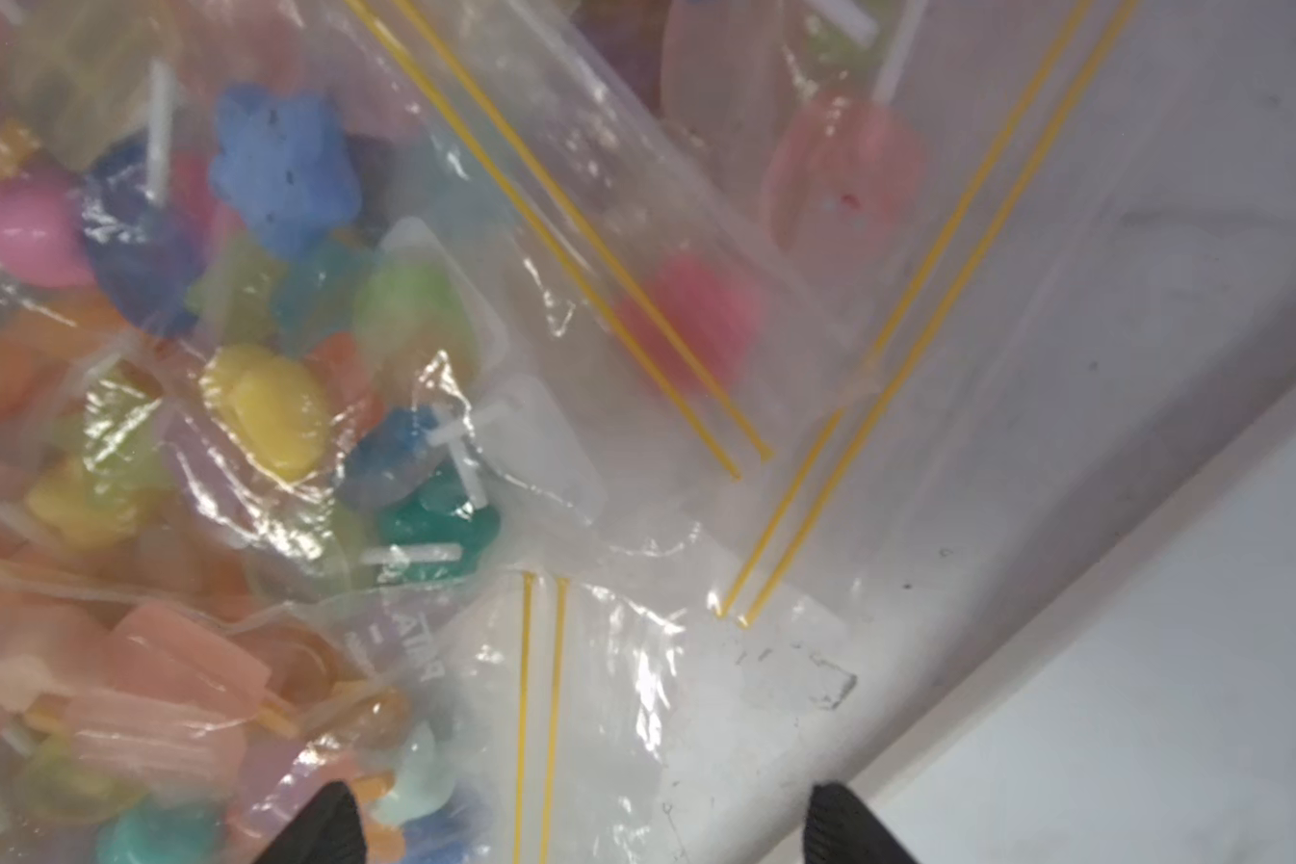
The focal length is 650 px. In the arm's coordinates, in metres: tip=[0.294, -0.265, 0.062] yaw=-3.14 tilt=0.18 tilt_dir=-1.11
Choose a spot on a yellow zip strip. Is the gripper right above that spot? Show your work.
Yellow zip strip: at (872, 416)
Where the gripper would land: (610, 650)
Error right in the picture: about 0.045 m
Error up in the picture: about 0.049 m
Picture right, in the arm's axes = (cos(yaw), sin(yaw)) = (cos(-3.14), sin(-3.14)) = (-1.000, -0.002)
Picture up, in the arm's axes = (-sin(yaw), cos(yaw)) = (0.002, -1.000)
Move = error right * picture right + error up * picture up = 0.045 * (-1.000, -0.002) + 0.049 * (0.002, -1.000) = (-0.045, -0.049) m
Target = tip + move = (0.294, -0.265) + (-0.045, -0.049) = (0.249, -0.314) m
Length of the move = sqrt((-0.045)^2 + (-0.049)^2) = 0.067 m
Lined up (within 0.02 m)? 0.067 >= 0.02, so no
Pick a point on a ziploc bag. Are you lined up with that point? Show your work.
Ziploc bag: at (12, 753)
Where the gripper would land: (610, 650)
Error right in the picture: about -0.112 m
Error up in the picture: about -0.011 m
Picture right, in the arm's axes = (cos(yaw), sin(yaw)) = (cos(-3.14), sin(-3.14)) = (-1.000, -0.002)
Picture up, in the arm's axes = (-sin(yaw), cos(yaw)) = (0.002, -1.000)
Move = error right * picture right + error up * picture up = -0.112 * (-1.000, -0.002) + (-0.011) * (0.002, -1.000) = (0.112, 0.011) m
Target = tip + move = (0.294, -0.265) + (0.112, 0.011) = (0.406, -0.254) m
Length of the move = sqrt(0.112^2 + 0.011^2) = 0.113 m
Lined up (within 0.02 m)? 0.113 >= 0.02, so no
